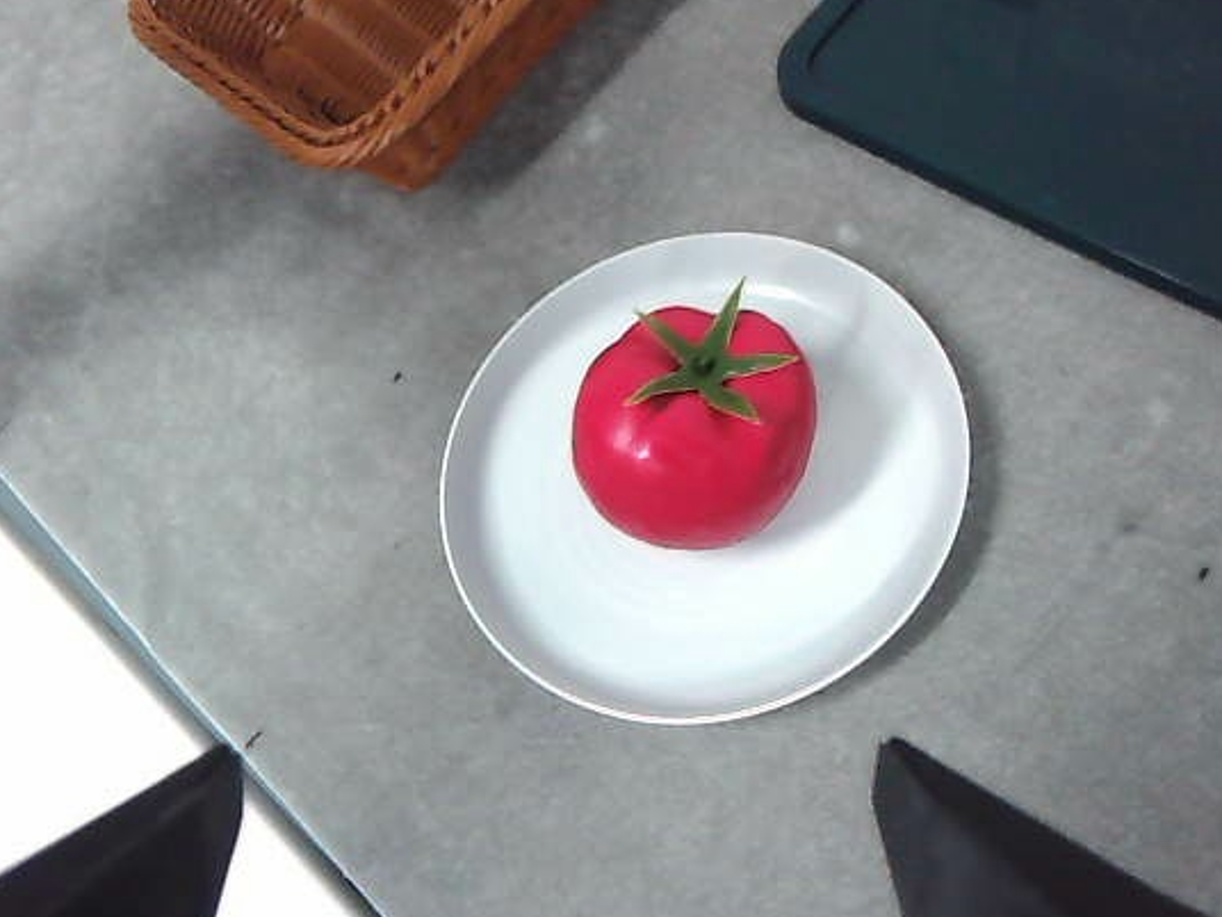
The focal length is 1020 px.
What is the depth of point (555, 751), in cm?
35.6
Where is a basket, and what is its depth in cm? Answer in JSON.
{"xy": [370, 76], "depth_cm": 48.9}
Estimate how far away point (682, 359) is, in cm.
32.0
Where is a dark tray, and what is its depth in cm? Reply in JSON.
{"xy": [1100, 110], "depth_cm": 37.2}
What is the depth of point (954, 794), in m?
0.105
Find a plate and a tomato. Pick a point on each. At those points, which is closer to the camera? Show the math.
Plate: pixel (639, 633), depth ≈ 35.9 cm
Tomato: pixel (694, 411), depth ≈ 31.2 cm
Compare the depths: 31.2 < 35.9
Answer: tomato
